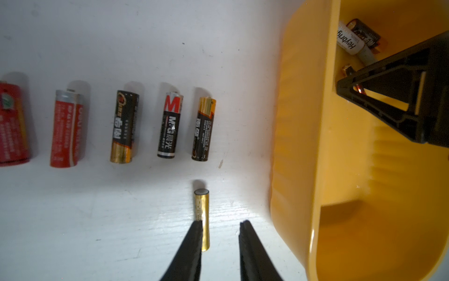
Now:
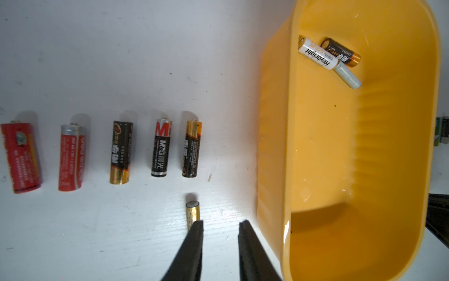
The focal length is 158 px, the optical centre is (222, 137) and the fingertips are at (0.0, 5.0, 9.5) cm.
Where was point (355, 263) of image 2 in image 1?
[375, 265]
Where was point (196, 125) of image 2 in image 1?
[210, 102]
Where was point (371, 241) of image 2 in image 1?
[392, 241]
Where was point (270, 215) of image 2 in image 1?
[289, 207]
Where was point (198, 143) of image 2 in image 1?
[211, 123]
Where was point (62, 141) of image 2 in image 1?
[57, 108]
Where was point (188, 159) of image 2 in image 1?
[200, 140]
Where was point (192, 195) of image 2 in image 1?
[201, 182]
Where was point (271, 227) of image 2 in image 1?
[290, 221]
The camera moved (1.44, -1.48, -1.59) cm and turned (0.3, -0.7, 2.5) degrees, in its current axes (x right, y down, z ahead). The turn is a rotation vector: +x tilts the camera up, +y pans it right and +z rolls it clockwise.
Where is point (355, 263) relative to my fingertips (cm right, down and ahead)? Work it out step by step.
Match in image 1: (375, 265)
Lens distortion: small
Corrected for the turn = (375, 265) rotated by (-0.3, 0.7, -2.5) degrees = (385, 261)
Disparity in x = 385 - 355 = 30 px
Pixels from centre = 385 - 222 = 163 px
Depth = (focal length * move right - pixels from centre * move ahead) / disparity = (158 * 1.44 - 163 * (-1.59)) / 30 = (227.52 - (-259.17)) / 30 = 486.69 / 30 = 16.2 cm
Right of the camera ~ 13.7 cm
Down from the camera ~ 12.2 cm
Offset = (right, down, depth) - fingertips = (13.7, 12.2, 16.2) - (0.0, 5.0, 9.5) = (13.7, 7.2, 6.7) cm
Would the fingertips close on that exact spot? no
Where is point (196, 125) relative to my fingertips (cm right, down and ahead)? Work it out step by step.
Match in image 1: (210, 102)
Lens distortion: small, but non-square pixels can throw off triangulation
Depth ~ 14.3 cm
Right of the camera = (x - centre x) * depth / focal length = (196 - 222) * 14.3 / 158 = -2.4 cm
Down from the camera = (y - centre y) * depth / focal length = (125 - 137) * 14.3 / 158 = -1.1 cm
Offset = (right, down, depth) - fingertips = (-2.4, -1.1, 14.3) - (0.0, 5.0, 9.5) = (-2.4, -6.1, 4.8) cm
Would the fingertips close on that exact spot? no
